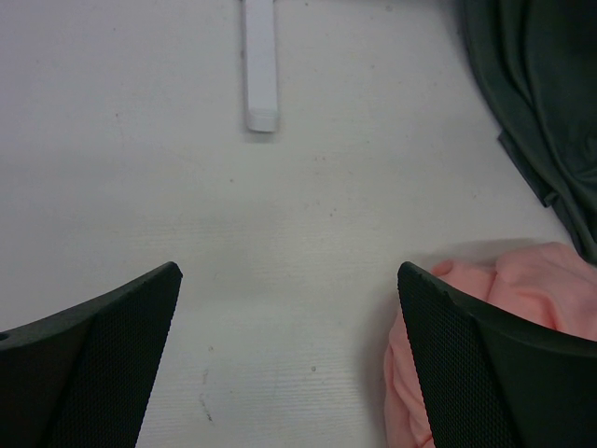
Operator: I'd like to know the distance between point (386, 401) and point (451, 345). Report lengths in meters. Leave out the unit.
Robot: 0.235
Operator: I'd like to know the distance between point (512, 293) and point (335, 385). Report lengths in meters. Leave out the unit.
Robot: 0.170
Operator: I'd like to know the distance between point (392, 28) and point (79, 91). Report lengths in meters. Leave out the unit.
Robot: 0.340
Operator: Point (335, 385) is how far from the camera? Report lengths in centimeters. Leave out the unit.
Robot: 32.7
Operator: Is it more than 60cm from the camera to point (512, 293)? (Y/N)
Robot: N
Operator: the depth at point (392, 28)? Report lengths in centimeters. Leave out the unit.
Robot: 41.8
